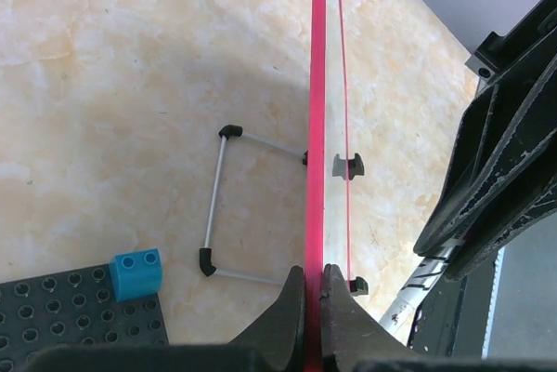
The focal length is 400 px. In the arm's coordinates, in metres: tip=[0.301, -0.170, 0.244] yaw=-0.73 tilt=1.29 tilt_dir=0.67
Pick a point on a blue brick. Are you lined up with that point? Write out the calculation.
Blue brick: at (136, 267)
Going straight down, the gripper lands at: (180, 333)
Error right in the image: about -0.045 m
Error up in the image: about 0.040 m
Image right, in the arm's axes = (cos(yaw), sin(yaw)) = (cos(-0.73), sin(-0.73)) = (0.745, -0.667)
Image up, in the arm's axes = (-sin(yaw), cos(yaw)) = (0.667, 0.745)
Move = error right * image right + error up * image up = -0.045 * (0.745, -0.667) + 0.040 * (0.667, 0.745) = (-0.007, 0.060) m
New position = tip + move = (0.301, -0.170) + (-0.007, 0.060) = (0.294, -0.110) m
Distance to move = sqrt((-0.007)^2 + 0.060^2) = 0.060 m
Lined up (within 0.02 m)? 0.060 >= 0.02, so no
